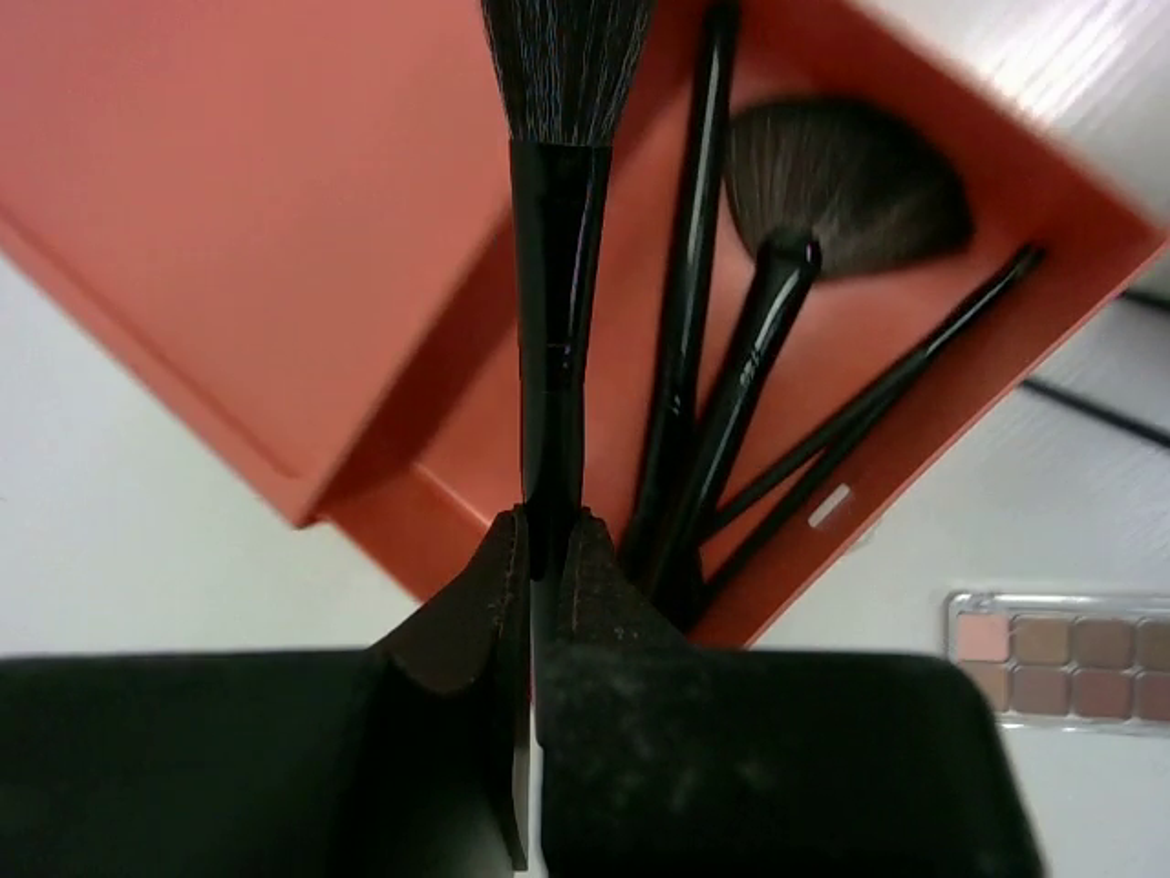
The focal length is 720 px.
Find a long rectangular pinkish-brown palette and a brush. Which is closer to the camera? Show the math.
Long rectangular pinkish-brown palette: at (1053, 659), depth ≈ 27.8 cm
Brush: at (697, 209), depth ≈ 21.0 cm
Depths: 21.0 < 27.8
Answer: brush
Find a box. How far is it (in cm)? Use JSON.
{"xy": [253, 191], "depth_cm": 18.3}
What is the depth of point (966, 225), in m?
0.196
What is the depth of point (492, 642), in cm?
8.2
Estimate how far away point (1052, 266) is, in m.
0.181
